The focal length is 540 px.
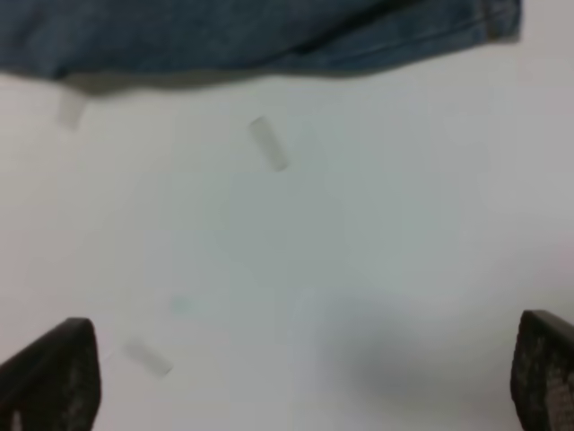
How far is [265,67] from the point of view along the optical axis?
0.29 meters

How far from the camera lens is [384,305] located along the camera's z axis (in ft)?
1.07

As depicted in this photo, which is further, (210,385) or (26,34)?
(210,385)

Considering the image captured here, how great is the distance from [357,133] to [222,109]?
2.95 inches

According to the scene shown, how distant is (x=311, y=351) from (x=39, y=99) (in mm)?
206

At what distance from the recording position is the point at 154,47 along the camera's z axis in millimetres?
268

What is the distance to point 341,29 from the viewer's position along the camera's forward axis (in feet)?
0.92

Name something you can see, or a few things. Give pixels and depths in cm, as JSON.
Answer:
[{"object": "denim", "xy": [250, 37], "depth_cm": 27.2}]

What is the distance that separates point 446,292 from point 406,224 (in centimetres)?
4.9

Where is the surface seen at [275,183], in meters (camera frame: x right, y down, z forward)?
(-0.007, -0.018, 0.305)

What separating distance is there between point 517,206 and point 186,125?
195mm

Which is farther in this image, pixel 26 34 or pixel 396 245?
pixel 396 245

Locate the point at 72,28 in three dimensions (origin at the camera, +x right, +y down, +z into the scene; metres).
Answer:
(-0.103, -0.089, 0.262)

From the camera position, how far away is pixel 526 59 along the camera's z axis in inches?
11.95

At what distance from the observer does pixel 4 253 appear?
0.30 meters

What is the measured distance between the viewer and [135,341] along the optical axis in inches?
12.51

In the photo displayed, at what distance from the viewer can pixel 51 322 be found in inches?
12.22
